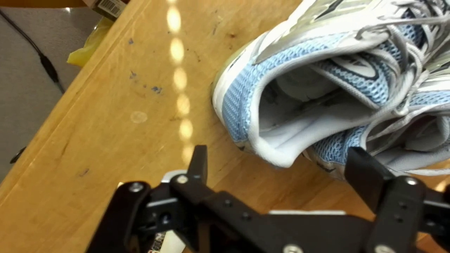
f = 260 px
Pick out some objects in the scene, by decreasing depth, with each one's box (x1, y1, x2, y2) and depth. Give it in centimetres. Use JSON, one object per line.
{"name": "black cable", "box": [0, 9, 65, 94], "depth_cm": 94.5}
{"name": "yellow plastic bag", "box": [67, 17, 114, 67], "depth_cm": 49.6}
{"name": "blue and white sneaker", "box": [306, 51, 450, 179], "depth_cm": 22.0}
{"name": "blue and white sneaker", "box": [212, 0, 450, 167], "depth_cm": 17.2}

